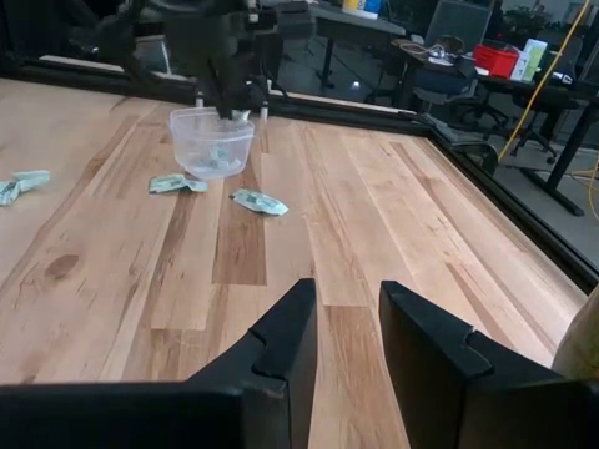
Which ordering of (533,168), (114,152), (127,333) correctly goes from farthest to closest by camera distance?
(533,168), (114,152), (127,333)

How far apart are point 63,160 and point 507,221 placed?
0.532 meters

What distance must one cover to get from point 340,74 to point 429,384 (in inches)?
157.92

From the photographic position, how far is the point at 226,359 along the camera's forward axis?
6.5 cm

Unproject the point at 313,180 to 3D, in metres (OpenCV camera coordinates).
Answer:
(0.019, -0.056, 0.513)

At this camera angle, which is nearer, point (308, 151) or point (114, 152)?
point (114, 152)

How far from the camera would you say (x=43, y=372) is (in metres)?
0.232

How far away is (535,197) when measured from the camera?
3.238 meters

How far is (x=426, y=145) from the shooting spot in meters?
0.723

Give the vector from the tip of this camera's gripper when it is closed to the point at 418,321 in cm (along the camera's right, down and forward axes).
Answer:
(0.8, 0.0, -3.0)

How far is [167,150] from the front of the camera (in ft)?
1.685

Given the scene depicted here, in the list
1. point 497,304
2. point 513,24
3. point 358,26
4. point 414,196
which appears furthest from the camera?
point 513,24

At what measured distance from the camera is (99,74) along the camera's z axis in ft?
2.232

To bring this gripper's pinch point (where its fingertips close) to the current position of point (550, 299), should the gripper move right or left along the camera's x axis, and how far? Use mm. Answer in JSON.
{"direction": "right", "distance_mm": 226}

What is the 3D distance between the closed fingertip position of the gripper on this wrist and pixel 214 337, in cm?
18.9

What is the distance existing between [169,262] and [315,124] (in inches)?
17.69

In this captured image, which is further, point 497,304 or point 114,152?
point 114,152

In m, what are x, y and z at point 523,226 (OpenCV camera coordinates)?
(0.283, 0.002, 0.498)

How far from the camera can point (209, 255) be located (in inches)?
13.71

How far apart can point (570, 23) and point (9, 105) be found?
13.982ft

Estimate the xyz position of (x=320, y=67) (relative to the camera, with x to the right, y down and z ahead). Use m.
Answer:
(0.202, -1.502, 3.874)

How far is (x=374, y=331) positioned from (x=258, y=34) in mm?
265

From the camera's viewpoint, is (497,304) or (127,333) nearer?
(127,333)

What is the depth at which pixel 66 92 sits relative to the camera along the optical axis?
0.625 meters

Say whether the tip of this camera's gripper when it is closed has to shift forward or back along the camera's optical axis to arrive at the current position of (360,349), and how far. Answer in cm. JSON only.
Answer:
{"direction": "forward", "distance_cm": 17.6}

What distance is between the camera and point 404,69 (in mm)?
2940

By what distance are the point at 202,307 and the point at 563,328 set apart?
0.305 m
